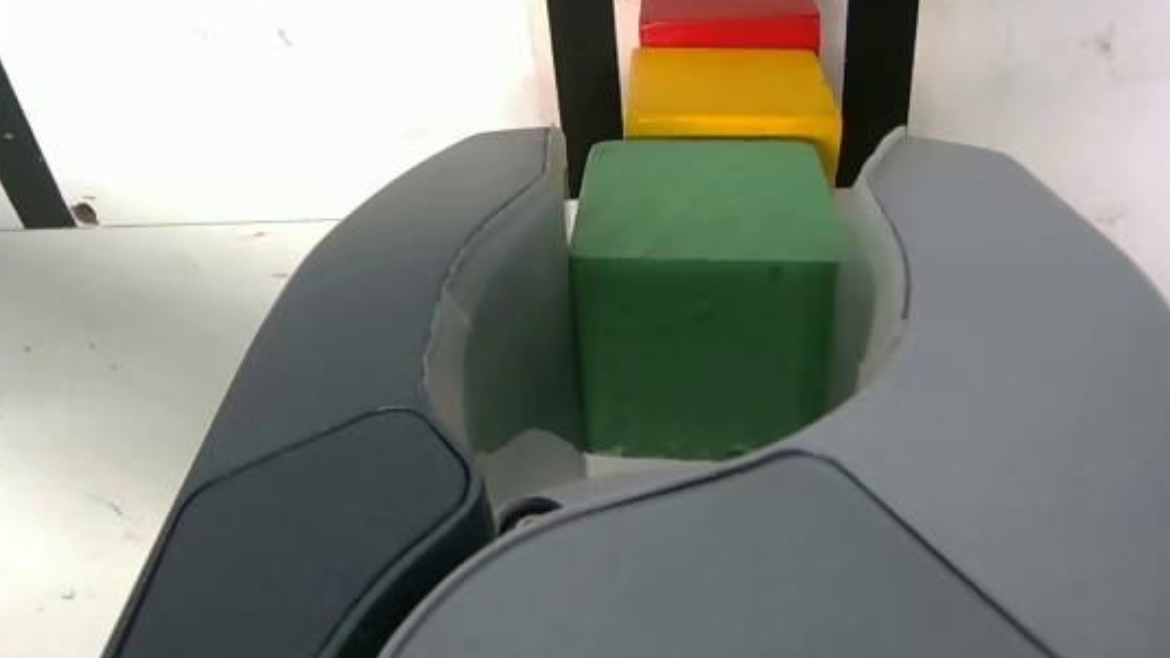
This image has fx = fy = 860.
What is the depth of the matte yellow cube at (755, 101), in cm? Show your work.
Actual size: about 4.5 cm
Opposite edges: (631, 75), (840, 120)
Apparent size = sqrt((840 - 631)^2 + (120 - 75)^2) = 214 px
Distance from the camera = focal length * actual size / apparent size = 860 * 4.5 / 214 = 18.1 cm
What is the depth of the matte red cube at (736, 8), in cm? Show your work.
Actual size: about 4.2 cm
Opposite edges: (642, 4), (819, 12)
Apparent size = sqrt((819 - 642)^2 + (12 - 4)^2) = 177 px
Distance from the camera = focal length * actual size / apparent size = 860 * 4.2 / 177 = 20.4 cm
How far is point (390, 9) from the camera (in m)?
0.237
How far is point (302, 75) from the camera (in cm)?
25.0
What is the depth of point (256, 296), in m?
0.293
